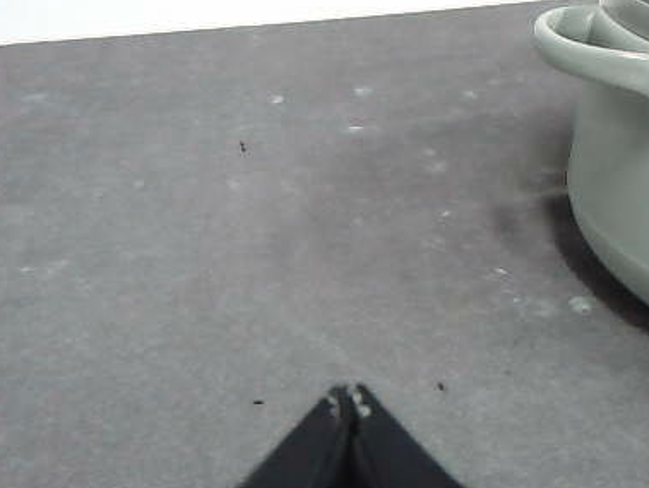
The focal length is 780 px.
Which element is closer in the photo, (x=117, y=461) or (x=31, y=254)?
(x=117, y=461)

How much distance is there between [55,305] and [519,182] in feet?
0.860

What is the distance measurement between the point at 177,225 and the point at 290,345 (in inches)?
5.07

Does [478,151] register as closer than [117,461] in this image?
No

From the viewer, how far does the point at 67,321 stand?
360 mm

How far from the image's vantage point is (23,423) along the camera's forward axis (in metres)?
0.305

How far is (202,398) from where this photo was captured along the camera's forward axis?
31.0 centimetres

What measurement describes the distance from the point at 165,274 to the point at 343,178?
0.440ft

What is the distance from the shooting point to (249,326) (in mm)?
348

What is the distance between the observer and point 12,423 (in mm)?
305

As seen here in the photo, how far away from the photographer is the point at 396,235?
0.409 metres

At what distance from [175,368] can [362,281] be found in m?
0.099

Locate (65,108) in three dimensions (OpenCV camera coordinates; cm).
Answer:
(-19.5, -10.2, 59.8)

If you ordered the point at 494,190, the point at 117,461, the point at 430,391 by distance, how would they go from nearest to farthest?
the point at 117,461
the point at 430,391
the point at 494,190

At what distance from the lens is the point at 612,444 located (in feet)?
0.903

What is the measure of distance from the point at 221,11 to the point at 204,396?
21.30 inches

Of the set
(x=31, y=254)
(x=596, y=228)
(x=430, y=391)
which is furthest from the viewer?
(x=31, y=254)

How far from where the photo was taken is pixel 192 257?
0.402m

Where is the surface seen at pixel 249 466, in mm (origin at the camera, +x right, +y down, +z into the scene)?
(-27, 80, 278)

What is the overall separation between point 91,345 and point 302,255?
112mm

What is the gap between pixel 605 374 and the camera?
30.6 cm

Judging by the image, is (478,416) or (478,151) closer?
(478,416)

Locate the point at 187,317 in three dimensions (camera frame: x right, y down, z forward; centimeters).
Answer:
(-6.3, 3.4, 35.7)
